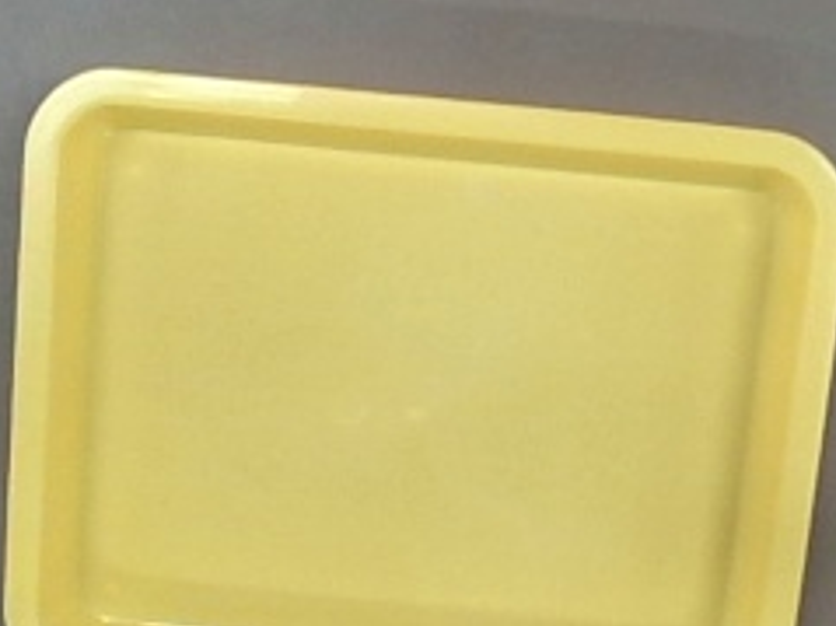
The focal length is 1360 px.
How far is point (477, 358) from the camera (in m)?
0.581
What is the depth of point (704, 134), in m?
0.545
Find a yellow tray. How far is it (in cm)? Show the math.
Position in the image: (428, 417)
Opposite edges: (12, 377), (820, 453)
Size in the image = √((820 − 12)² + (453 − 377)²) = 812 px
Actual size ≈ 33.7 cm
Depth = focal length × actual size / size in the image = 1360 × 33.7 / 812 = 56.4 cm
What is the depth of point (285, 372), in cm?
58.5
